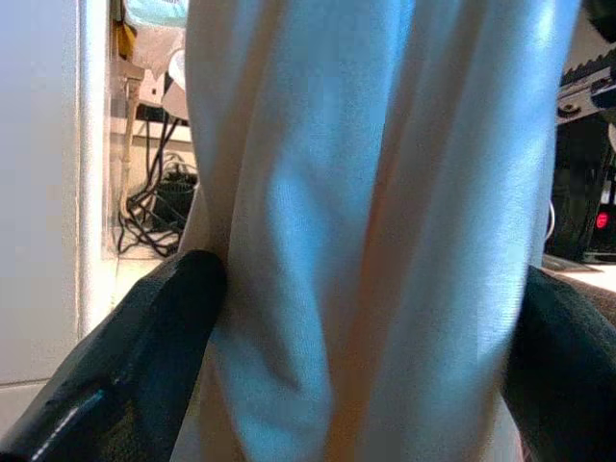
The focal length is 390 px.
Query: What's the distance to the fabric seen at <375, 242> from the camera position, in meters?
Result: About 0.075 meters.
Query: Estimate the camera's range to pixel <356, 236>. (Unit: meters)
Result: About 0.076 meters.
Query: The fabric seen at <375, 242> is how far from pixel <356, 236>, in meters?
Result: About 0.004 meters.
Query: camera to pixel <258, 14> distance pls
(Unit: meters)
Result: About 0.072 meters.
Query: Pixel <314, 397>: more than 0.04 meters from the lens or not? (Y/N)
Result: Y.
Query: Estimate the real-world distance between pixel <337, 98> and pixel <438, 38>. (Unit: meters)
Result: About 0.020 meters.
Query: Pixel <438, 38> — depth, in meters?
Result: About 0.067 meters.
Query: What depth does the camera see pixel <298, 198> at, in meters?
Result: About 0.073 meters.
